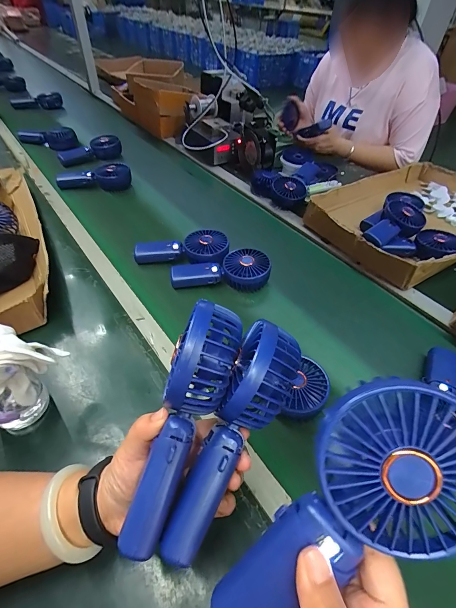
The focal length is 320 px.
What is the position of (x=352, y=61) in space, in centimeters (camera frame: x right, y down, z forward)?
(39.3, -76.3, 100.9)

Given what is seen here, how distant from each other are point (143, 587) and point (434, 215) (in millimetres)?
923

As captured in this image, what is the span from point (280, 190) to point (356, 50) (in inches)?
23.38

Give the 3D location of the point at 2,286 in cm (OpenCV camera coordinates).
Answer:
(-36.5, -2.9, 51.9)

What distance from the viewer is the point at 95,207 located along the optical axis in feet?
2.67

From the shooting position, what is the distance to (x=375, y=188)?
34.12 inches

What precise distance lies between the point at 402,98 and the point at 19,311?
3.737 ft

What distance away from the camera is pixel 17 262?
0.54 meters

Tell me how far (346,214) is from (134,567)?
0.79 metres

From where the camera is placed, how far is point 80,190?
798mm

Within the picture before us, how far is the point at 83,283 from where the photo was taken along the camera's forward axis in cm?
56.2

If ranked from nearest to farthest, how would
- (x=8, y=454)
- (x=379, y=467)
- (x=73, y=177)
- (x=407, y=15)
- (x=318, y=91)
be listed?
(x=379, y=467) < (x=8, y=454) < (x=73, y=177) < (x=407, y=15) < (x=318, y=91)

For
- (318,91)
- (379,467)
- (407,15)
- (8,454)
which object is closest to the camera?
(379,467)

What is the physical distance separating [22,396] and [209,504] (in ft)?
0.80

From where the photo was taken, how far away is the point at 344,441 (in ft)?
0.56

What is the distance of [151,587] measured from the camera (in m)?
0.30

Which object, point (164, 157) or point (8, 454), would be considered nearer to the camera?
point (8, 454)

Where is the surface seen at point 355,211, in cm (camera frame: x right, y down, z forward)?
(32.4, -23.4, 81.2)

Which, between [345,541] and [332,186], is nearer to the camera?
[345,541]

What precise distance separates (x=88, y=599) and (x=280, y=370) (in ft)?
0.93

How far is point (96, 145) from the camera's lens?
2.918 feet

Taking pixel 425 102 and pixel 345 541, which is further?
pixel 425 102

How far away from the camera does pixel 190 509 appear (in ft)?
0.75
